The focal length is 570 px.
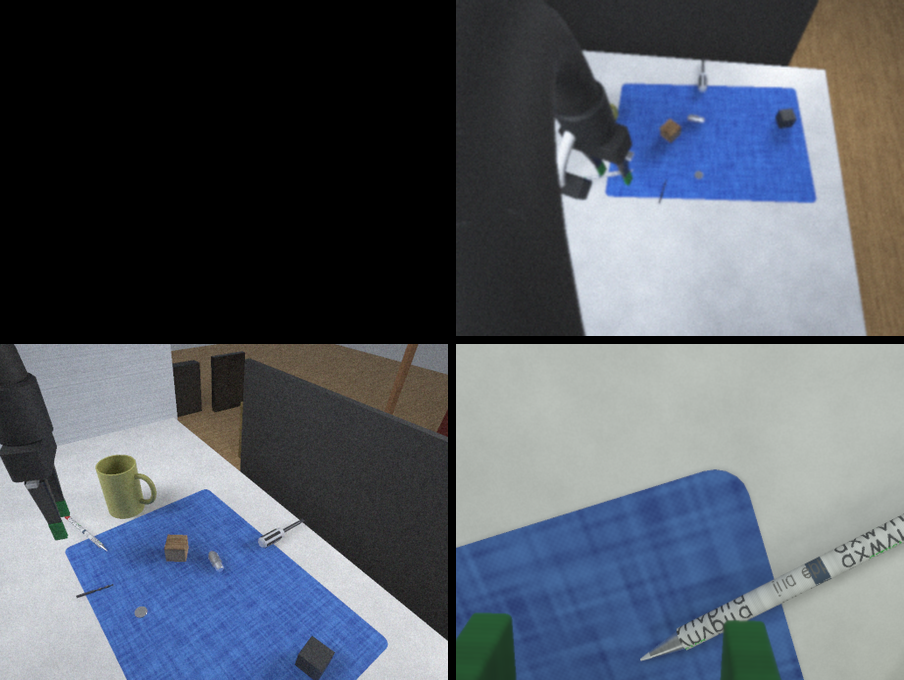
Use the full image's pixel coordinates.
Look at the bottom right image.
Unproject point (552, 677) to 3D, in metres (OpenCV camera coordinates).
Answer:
(-0.048, 0.062, 0.212)

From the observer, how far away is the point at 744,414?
0.182 m

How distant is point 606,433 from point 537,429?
2.3 cm

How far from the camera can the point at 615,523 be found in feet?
0.632

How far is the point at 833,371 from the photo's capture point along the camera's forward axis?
0.178m

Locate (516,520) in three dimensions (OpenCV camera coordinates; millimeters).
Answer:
(-56, 3, 193)

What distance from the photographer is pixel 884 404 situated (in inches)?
7.12

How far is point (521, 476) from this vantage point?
188 mm

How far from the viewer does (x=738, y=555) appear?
19.6 cm

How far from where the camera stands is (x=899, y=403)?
0.593 feet

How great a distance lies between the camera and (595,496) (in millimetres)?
190

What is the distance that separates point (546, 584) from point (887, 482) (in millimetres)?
121

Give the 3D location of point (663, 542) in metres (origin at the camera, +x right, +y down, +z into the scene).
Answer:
(-0.006, 0.010, 0.195)

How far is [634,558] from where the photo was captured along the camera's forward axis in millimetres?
197
